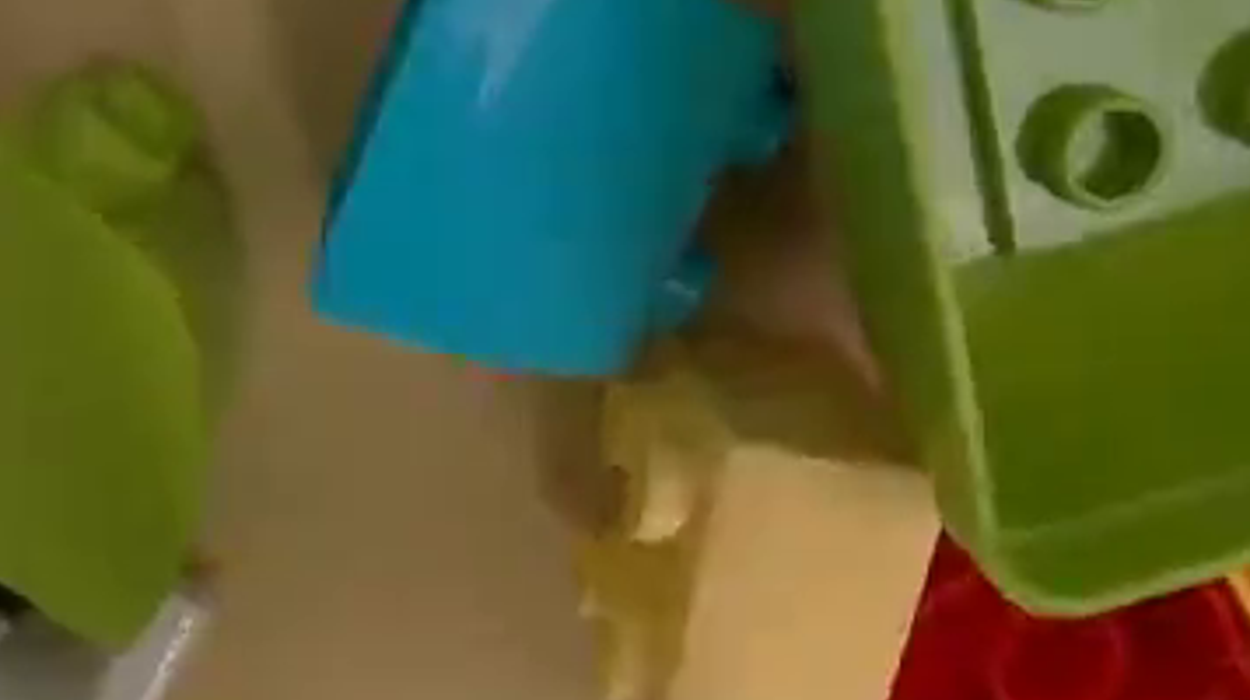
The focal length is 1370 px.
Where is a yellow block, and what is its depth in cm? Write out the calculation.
Position in the image: (758, 575)
Opposite edges: (585, 586), (891, 674)
Apparent size = sqrt((891 - 585)**2 + (674 - 586)**2) = 318 px
Actual size ~ 2.8 cm
Distance from the camera = focal length * actual size / apparent size = 1370 * 2.8 / 318 = 12.1 cm
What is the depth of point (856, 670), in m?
0.12
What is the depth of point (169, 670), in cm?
14.0
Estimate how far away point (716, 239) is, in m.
0.13
